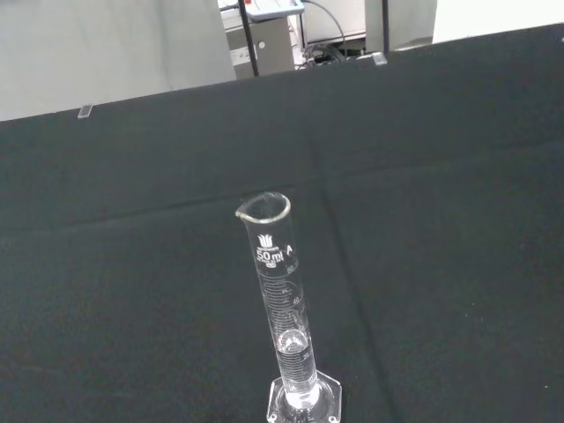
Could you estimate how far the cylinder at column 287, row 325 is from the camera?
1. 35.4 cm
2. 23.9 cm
1. 35.4 cm
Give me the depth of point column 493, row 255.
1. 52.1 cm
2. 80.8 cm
1. 52.1 cm
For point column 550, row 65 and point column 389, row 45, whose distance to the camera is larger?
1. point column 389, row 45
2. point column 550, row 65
1. point column 389, row 45
